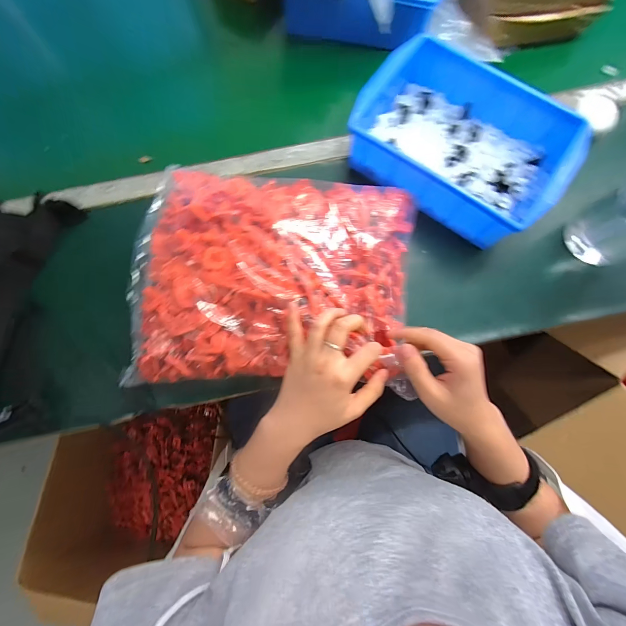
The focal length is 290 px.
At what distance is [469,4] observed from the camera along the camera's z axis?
0.475 metres

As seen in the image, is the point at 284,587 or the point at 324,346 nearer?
the point at 284,587

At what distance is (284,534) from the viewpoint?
238 millimetres

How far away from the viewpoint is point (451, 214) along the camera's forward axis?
0.376 meters

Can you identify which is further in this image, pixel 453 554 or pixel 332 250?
pixel 332 250

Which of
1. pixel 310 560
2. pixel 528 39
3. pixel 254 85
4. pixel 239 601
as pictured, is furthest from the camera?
pixel 254 85

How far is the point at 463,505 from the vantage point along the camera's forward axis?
24.9 centimetres

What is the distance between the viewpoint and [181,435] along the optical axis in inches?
36.37

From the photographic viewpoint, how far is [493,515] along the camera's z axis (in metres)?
0.243

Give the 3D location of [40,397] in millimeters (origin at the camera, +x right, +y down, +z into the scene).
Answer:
(-327, 101, 349)

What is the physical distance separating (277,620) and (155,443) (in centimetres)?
87.2

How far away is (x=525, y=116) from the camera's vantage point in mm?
388

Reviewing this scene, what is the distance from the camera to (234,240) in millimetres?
327

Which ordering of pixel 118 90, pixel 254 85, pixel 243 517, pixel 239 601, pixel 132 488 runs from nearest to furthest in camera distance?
pixel 239 601 → pixel 243 517 → pixel 254 85 → pixel 118 90 → pixel 132 488

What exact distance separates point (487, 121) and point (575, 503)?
50.4 centimetres

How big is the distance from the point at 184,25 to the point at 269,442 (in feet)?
3.229

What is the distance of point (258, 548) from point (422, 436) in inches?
14.95

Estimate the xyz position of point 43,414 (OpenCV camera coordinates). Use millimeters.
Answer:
(-320, 121, 346)

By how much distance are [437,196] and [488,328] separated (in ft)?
0.612

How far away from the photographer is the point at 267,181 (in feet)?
1.235

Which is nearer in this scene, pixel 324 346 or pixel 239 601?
pixel 239 601

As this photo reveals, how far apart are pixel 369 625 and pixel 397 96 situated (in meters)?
0.567

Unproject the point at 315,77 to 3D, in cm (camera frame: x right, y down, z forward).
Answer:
(0.5, -50.4, 62.3)
